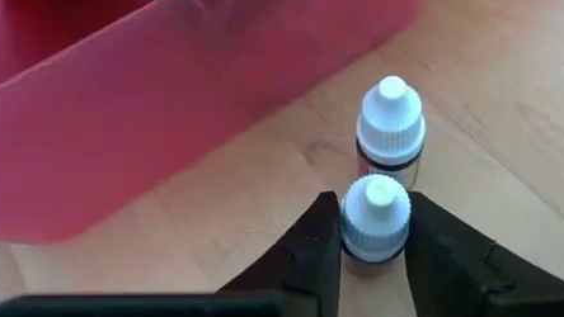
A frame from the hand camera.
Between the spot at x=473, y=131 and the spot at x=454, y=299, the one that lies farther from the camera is the spot at x=473, y=131.
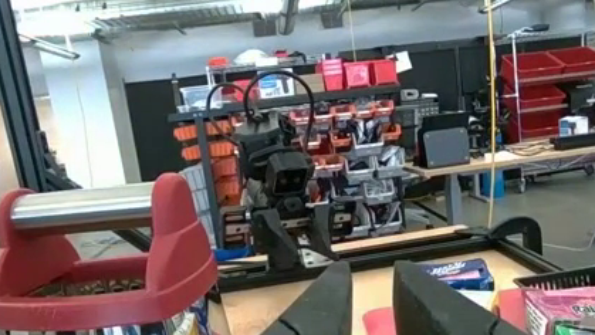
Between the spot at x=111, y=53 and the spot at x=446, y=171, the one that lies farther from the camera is the spot at x=111, y=53.
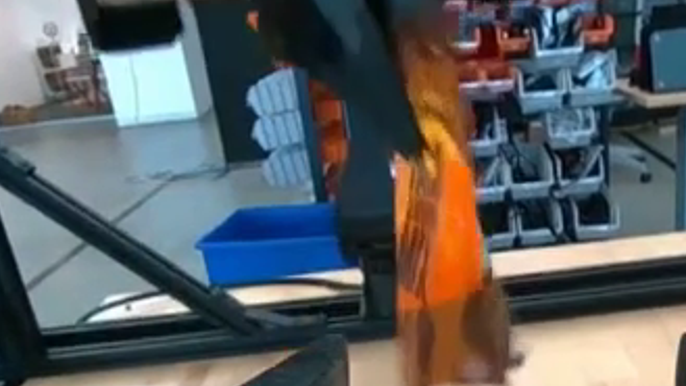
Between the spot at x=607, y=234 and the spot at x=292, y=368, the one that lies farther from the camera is the spot at x=607, y=234.
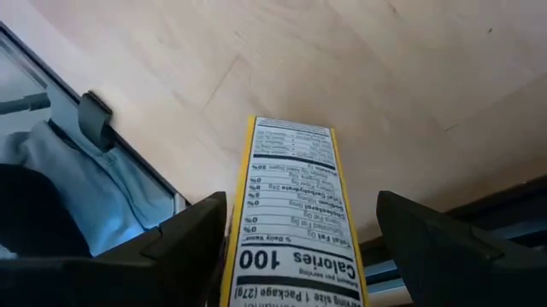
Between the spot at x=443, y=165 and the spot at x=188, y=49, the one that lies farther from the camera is the spot at x=188, y=49.
